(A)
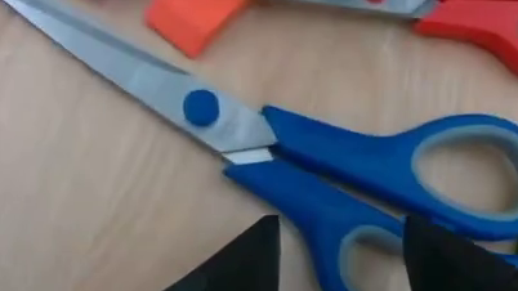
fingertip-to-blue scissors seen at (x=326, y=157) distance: 2 centimeters
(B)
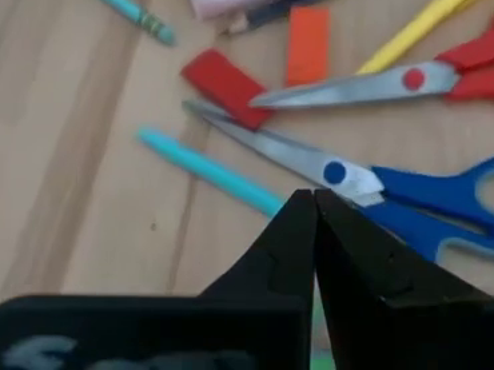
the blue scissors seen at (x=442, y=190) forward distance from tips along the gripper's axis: 7 centimeters
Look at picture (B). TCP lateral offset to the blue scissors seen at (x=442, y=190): 7 centimeters right
